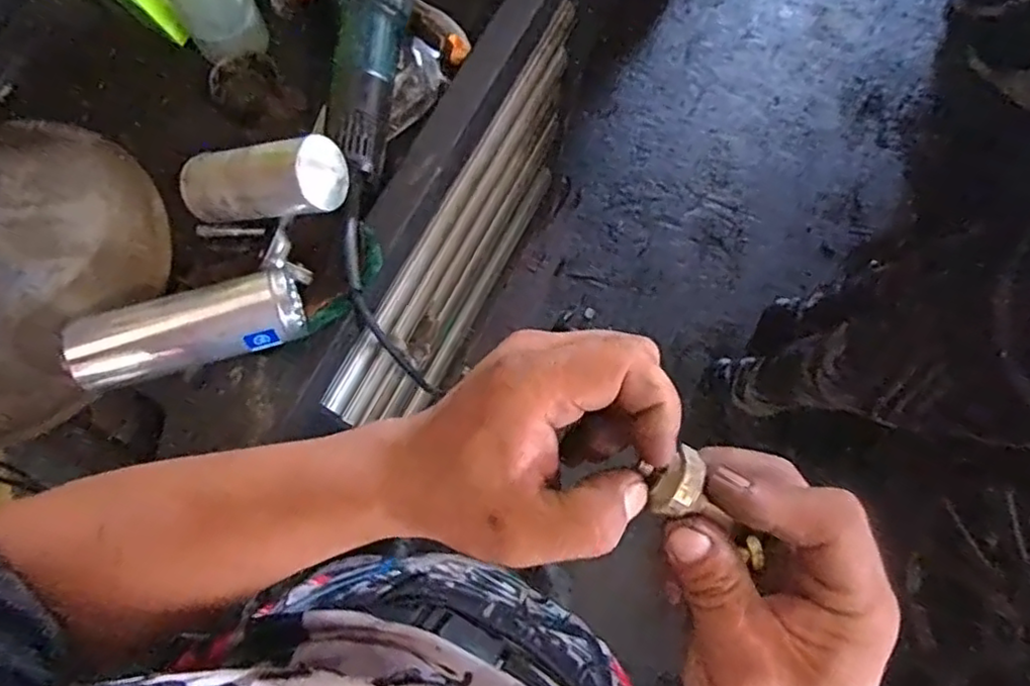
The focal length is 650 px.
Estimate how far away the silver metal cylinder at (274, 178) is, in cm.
54.4
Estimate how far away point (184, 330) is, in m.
0.495
